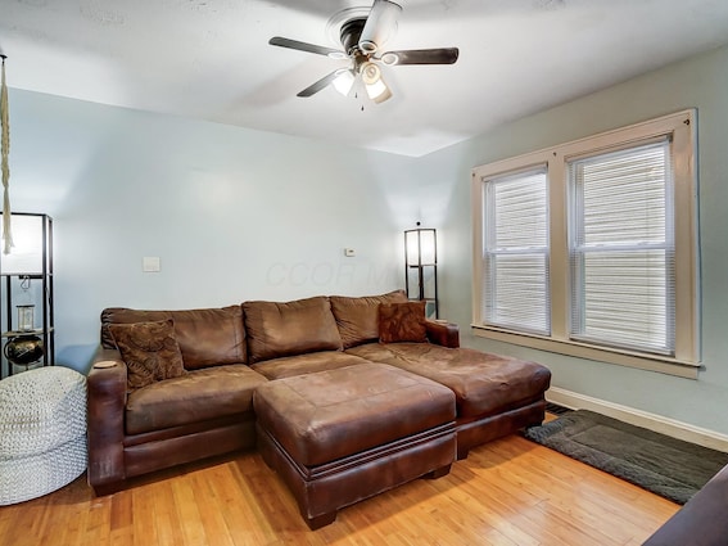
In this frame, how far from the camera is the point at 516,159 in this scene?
3.47 meters

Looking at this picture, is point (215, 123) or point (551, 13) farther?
point (215, 123)

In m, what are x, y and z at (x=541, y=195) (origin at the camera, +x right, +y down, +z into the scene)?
(1.57, -0.69, 3.40)

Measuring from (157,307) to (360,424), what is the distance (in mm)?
2150

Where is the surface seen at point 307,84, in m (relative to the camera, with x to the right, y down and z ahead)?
(-0.41, -1.34, 2.62)

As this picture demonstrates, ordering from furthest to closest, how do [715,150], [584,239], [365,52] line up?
[584,239] > [715,150] > [365,52]

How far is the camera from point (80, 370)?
273 centimetres

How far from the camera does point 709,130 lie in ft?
8.04

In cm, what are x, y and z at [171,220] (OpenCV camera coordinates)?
(-163, -45, 308)

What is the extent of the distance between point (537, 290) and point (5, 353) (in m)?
4.01

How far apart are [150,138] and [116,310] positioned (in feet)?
4.67

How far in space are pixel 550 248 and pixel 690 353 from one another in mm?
1180

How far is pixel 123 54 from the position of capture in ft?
7.11

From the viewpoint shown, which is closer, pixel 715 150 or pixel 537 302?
pixel 715 150

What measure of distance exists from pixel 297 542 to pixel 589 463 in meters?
1.76

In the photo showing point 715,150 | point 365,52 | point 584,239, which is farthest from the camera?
point 584,239

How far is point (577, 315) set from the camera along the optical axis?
3155mm

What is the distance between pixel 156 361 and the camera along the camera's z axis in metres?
2.32

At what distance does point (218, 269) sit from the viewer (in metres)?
3.28

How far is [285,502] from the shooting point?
6.21ft

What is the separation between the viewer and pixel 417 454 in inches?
77.4

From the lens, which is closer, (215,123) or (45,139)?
(45,139)

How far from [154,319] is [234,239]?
1.00 metres
